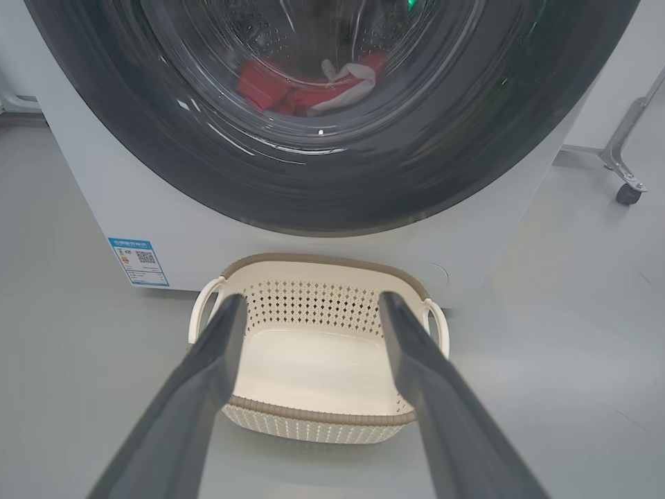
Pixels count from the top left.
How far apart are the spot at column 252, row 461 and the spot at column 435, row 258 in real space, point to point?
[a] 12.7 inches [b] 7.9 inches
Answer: [a] 12.7 inches
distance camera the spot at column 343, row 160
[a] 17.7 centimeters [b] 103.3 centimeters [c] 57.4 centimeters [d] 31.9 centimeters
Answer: [d] 31.9 centimeters
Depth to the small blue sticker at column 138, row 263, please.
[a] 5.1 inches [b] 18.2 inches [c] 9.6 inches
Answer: [b] 18.2 inches
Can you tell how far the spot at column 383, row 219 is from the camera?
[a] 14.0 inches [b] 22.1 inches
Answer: [a] 14.0 inches
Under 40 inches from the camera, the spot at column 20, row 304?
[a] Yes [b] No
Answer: [a] Yes
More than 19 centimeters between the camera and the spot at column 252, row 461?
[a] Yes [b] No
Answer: [a] Yes
